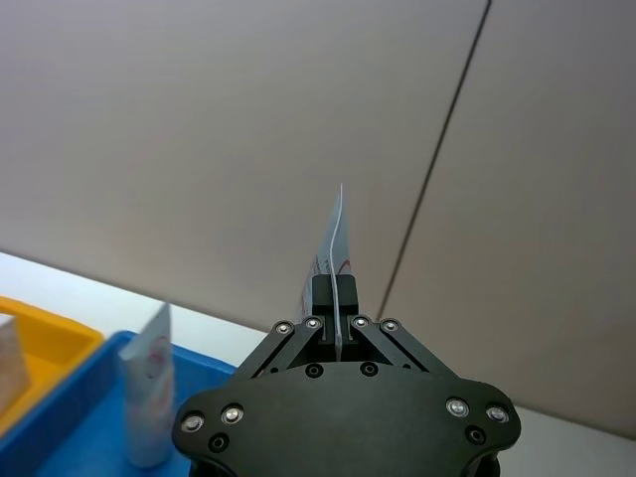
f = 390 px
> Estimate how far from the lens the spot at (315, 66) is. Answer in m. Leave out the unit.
0.431
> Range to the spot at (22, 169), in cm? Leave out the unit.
56.5
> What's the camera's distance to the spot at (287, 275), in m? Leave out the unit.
0.564
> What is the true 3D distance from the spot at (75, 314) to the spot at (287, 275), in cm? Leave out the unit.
30.6
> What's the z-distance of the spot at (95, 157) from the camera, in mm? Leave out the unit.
531
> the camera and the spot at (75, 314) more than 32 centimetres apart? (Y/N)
Y
